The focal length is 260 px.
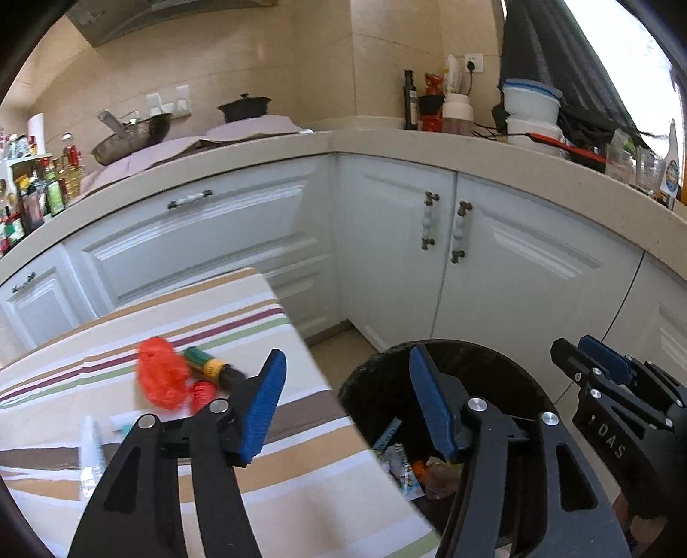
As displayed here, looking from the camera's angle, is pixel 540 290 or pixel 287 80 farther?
pixel 287 80

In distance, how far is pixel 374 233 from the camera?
681 millimetres

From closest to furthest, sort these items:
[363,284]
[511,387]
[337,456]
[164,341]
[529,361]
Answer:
[337,456] → [164,341] → [511,387] → [529,361] → [363,284]

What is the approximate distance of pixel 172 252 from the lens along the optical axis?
0.564 m

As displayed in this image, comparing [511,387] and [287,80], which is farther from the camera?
[287,80]

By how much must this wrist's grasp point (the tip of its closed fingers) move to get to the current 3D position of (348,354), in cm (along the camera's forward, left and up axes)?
(85.1, -0.5, -21.6)

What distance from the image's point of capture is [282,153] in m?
0.592

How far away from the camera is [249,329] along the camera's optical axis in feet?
0.875

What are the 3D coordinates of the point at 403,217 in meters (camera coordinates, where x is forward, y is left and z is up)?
(0.565, -0.125, 0.157)

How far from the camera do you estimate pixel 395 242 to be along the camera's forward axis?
619 mm

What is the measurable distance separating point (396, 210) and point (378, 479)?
54.1cm

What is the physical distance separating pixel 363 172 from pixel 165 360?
60.6 cm

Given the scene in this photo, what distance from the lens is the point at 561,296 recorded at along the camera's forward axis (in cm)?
30.5

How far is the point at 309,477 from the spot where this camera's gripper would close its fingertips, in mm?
94

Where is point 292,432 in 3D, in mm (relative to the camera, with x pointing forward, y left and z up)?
(171, 40, -106)

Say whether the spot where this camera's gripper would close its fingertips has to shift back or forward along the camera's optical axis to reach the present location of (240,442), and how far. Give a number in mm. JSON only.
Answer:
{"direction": "back", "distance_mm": 68}

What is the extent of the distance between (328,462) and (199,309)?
24.8cm

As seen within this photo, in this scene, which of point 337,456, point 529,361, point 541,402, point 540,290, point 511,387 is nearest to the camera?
point 337,456

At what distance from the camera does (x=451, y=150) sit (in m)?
0.366

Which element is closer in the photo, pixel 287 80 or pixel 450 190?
pixel 450 190

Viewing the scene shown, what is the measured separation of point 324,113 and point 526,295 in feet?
3.030

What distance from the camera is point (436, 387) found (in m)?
0.086

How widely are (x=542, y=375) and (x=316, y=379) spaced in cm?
41.8

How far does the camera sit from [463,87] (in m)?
0.715

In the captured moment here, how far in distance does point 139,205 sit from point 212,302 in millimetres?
411

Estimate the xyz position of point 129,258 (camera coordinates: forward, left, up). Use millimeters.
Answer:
(495, 555, 77)

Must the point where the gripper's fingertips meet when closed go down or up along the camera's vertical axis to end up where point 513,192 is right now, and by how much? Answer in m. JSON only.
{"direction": "up", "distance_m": 0.181}
